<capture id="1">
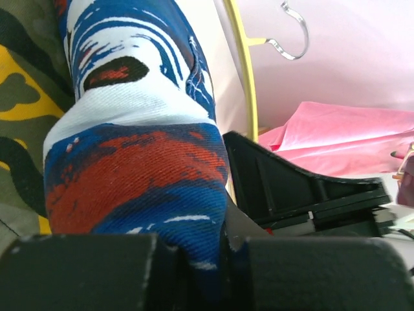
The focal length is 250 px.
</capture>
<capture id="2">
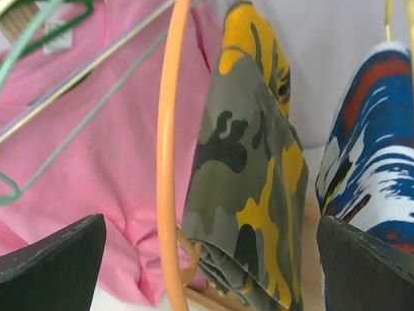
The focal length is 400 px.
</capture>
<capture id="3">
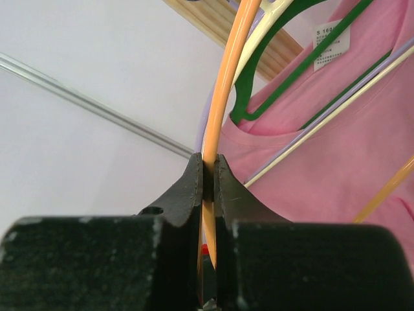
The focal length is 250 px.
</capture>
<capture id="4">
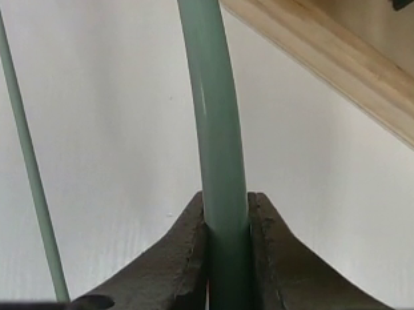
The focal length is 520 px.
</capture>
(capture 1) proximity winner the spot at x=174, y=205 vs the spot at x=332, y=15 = the spot at x=174, y=205
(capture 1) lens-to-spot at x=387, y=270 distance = 3 cm
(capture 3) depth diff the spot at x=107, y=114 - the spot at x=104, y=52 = 11 cm
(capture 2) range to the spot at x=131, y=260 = 60 cm
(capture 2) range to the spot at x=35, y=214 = 50 cm
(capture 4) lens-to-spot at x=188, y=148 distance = 30 cm
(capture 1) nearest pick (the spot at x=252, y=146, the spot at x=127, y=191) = the spot at x=127, y=191
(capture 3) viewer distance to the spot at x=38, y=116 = 69 cm
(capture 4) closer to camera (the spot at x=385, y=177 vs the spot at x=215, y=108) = the spot at x=215, y=108
